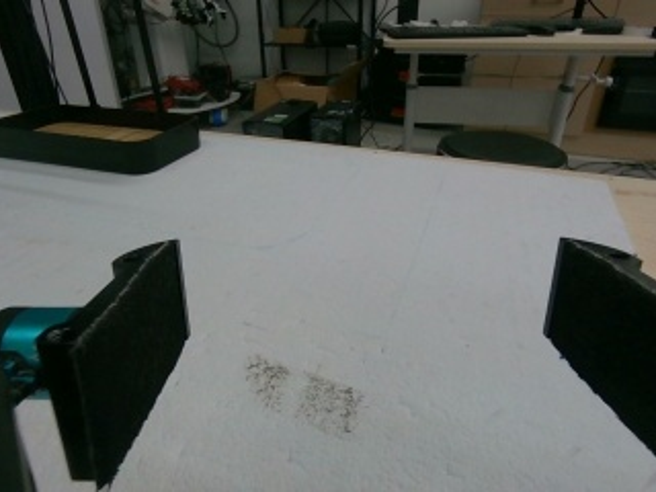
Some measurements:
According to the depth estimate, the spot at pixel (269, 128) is 1.62 meters from the camera.
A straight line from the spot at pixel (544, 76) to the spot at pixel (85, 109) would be 2.38 meters long.
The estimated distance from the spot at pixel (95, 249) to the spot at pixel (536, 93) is 1.87 meters.
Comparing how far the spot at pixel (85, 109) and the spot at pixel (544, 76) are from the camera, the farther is the spot at pixel (544, 76).
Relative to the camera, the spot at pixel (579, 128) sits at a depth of 2.30 meters.
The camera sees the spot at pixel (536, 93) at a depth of 1.76 meters.
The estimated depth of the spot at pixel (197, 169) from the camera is 0.39 meters.
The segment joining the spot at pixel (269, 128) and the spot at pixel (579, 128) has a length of 1.66 meters.
